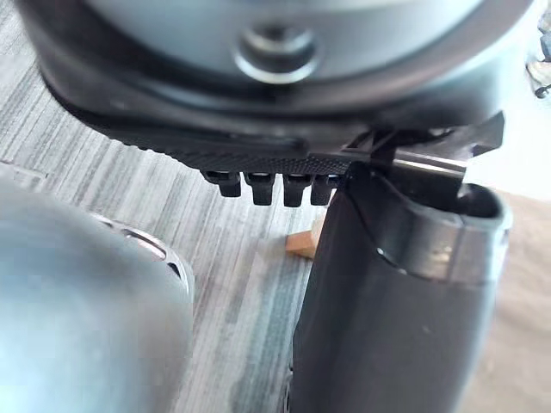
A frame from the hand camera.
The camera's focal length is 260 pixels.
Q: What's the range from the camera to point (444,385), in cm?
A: I'd say 4.8 centimetres.
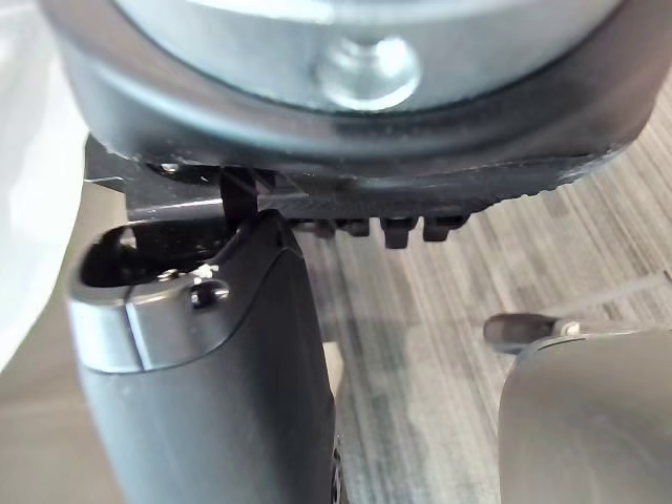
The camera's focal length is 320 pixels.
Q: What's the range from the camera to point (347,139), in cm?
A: I'd say 5.2 centimetres.
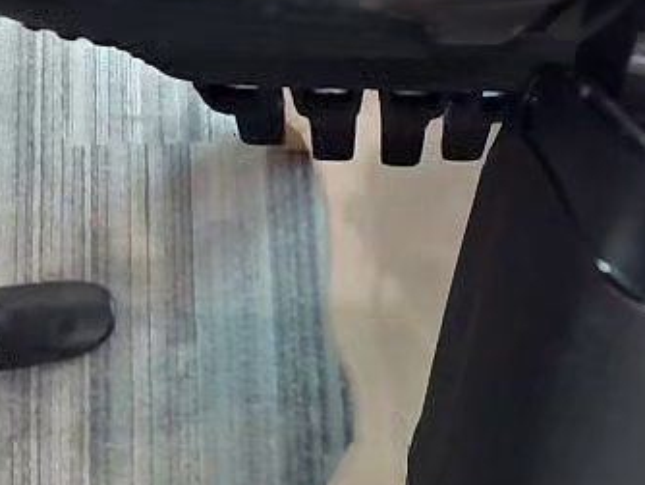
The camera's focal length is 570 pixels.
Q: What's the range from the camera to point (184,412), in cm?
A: I'd say 56.9 centimetres.
